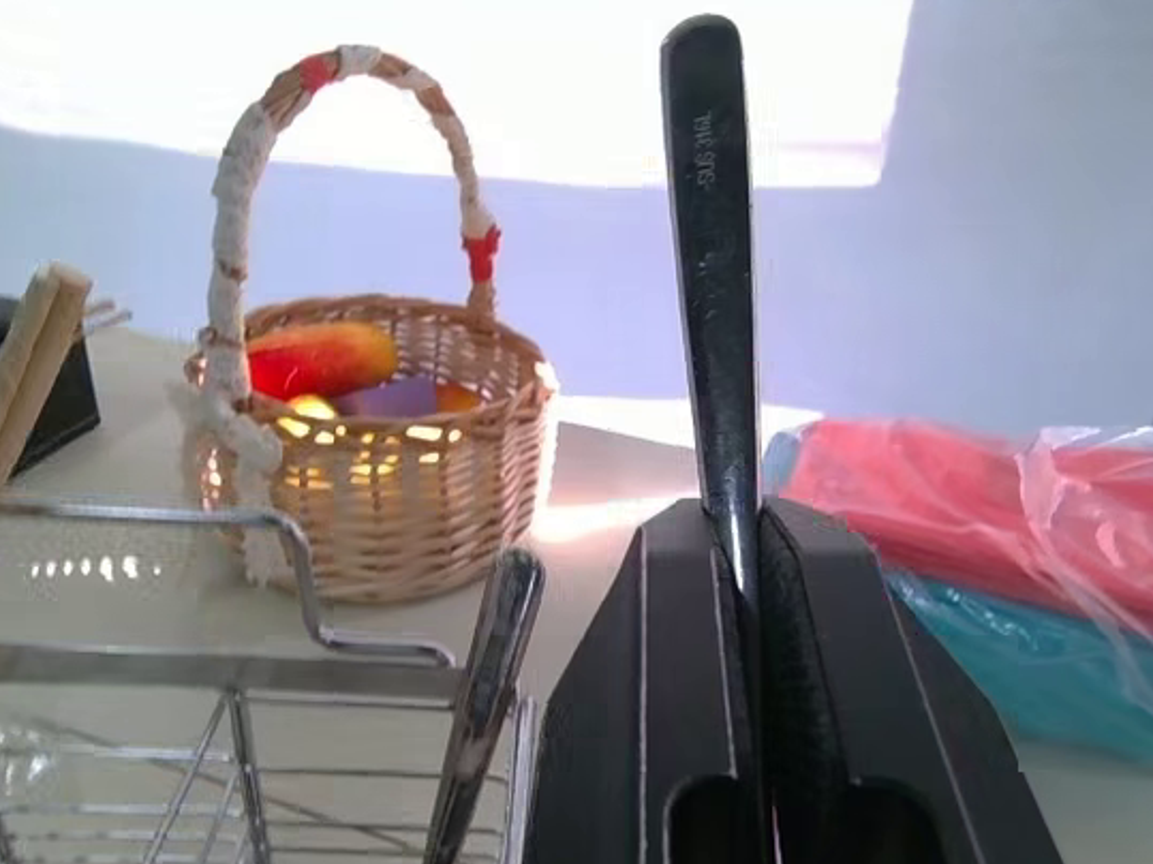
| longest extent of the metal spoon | 6 centimetres. |
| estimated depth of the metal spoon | 9 centimetres. |
